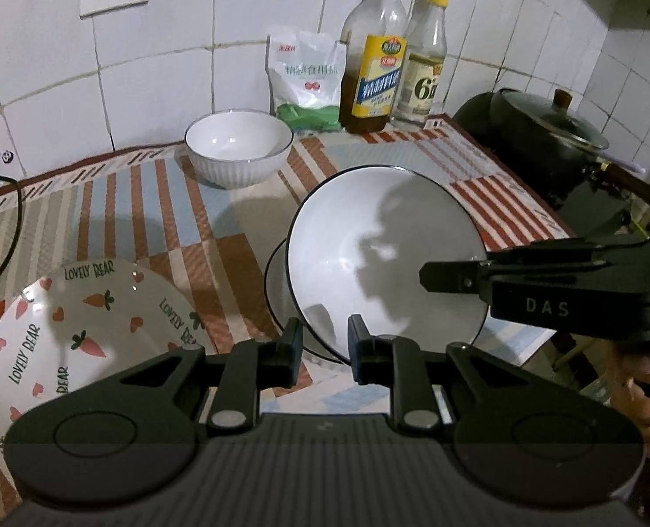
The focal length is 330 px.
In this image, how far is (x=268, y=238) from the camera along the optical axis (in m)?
0.316

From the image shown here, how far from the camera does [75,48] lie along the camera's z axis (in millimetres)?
237

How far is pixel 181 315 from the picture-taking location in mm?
207

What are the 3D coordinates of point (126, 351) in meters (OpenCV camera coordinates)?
(-0.143, 0.066, 0.201)

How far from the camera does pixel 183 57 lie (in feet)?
1.068

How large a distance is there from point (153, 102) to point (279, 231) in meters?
0.258

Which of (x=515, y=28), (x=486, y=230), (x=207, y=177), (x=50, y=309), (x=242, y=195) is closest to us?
(x=50, y=309)

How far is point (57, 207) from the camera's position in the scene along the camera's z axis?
0.973 ft

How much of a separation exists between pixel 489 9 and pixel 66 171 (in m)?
0.773

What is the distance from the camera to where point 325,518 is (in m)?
0.038

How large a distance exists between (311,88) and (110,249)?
0.330m

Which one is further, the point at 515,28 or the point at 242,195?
the point at 515,28

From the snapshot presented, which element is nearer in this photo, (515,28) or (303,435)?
(303,435)

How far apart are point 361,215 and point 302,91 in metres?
0.294

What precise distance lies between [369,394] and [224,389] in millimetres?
186

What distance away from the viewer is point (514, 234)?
0.384 metres

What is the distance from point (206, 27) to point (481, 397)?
44.2 cm

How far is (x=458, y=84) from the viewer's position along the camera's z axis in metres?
0.557

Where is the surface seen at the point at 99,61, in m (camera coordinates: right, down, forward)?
(-0.275, -0.241, 0.268)

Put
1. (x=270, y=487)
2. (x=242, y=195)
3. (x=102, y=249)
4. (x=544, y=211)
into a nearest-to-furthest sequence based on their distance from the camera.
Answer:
1. (x=270, y=487)
2. (x=102, y=249)
3. (x=242, y=195)
4. (x=544, y=211)

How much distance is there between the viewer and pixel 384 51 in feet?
1.234

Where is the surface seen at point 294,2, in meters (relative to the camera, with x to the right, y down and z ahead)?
(-0.040, -0.341, 0.328)

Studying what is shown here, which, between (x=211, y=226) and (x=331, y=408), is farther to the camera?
(x=211, y=226)
